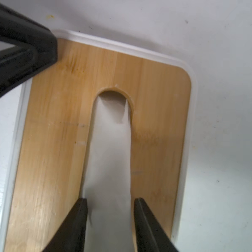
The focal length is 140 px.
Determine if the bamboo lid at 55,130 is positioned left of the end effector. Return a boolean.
true

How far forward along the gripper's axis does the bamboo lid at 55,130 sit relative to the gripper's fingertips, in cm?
Roughly 2.2 centimetres ahead of the tips.

